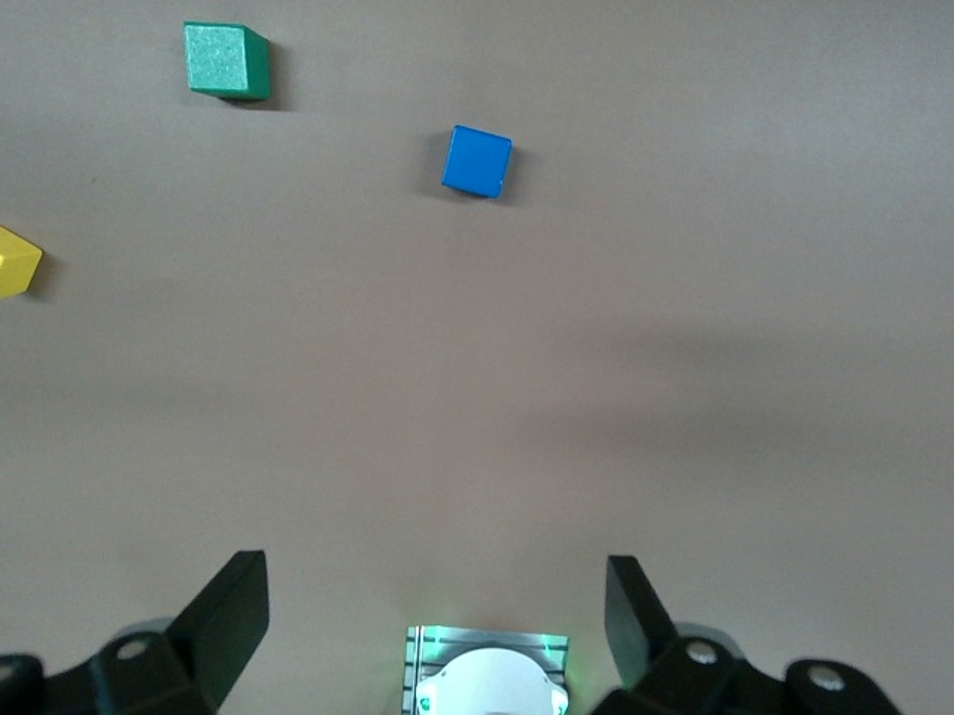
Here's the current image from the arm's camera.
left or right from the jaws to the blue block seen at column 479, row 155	right
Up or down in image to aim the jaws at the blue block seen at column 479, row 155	up
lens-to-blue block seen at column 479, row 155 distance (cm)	48
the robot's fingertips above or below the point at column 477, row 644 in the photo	above
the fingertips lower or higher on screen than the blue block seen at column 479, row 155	lower
